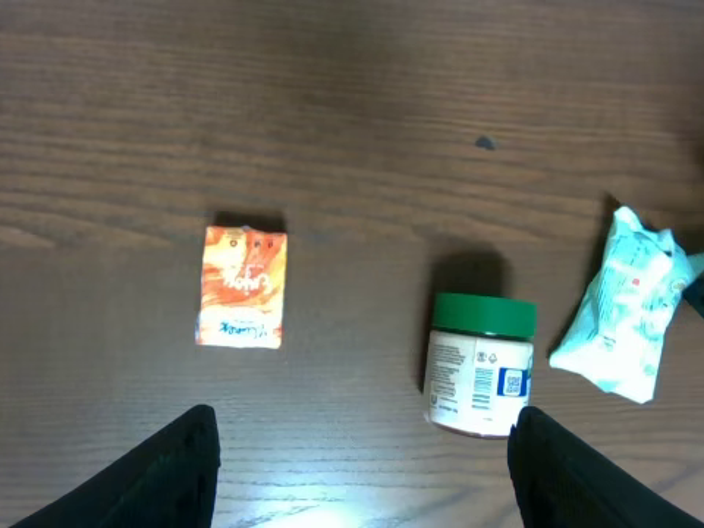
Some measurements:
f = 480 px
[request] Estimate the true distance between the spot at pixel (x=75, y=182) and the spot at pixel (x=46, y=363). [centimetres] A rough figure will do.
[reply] About 12 cm apart.
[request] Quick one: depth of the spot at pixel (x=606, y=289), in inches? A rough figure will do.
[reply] It's roughly 13 in from the lens.
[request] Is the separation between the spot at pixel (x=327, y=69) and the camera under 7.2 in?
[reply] no
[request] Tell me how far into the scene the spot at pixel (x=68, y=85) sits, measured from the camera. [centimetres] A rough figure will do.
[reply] The spot at pixel (x=68, y=85) sits about 32 cm away.
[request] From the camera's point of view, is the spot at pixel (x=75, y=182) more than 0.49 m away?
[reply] no
